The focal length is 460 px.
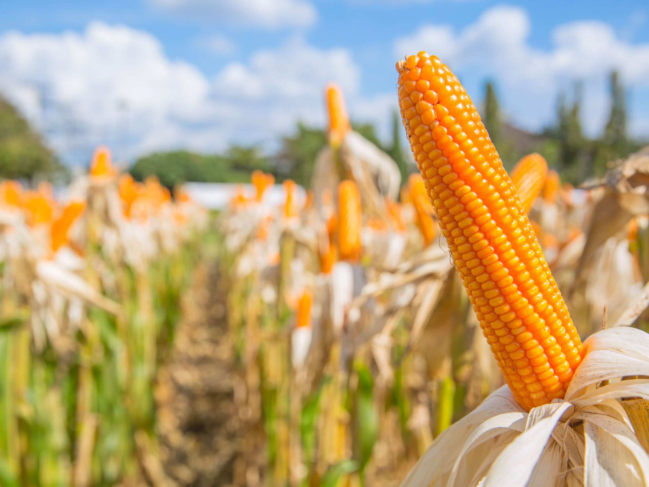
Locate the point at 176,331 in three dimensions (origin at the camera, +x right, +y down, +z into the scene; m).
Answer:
(-2.70, 1.60, 8.26)

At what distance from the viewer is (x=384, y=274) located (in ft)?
8.25

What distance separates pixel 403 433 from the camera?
2.85 metres

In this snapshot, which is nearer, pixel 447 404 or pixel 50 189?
pixel 447 404

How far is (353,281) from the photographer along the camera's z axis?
228 centimetres

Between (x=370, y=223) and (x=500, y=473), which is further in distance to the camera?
(x=370, y=223)

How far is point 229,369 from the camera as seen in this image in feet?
24.8

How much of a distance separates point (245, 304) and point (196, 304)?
623 cm

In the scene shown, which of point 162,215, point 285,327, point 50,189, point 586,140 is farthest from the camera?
point 586,140

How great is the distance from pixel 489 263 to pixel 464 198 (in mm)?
120

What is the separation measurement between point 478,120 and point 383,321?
1.22 meters

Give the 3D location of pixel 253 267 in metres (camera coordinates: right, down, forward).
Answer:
(-0.98, 0.33, 6.26)

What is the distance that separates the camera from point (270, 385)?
3736mm

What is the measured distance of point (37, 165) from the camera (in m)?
32.4

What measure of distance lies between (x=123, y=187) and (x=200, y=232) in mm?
16834

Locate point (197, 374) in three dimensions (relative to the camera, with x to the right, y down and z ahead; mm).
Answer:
(-2102, 2168, 7518)

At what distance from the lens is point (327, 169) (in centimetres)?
279

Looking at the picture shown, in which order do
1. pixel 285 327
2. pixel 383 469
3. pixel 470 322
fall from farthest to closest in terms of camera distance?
pixel 383 469, pixel 285 327, pixel 470 322

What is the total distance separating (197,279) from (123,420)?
37.5 ft

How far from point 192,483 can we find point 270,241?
2.93 metres

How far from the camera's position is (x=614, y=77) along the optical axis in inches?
1210

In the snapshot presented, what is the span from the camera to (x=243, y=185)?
12.4 m

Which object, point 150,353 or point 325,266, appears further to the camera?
point 150,353
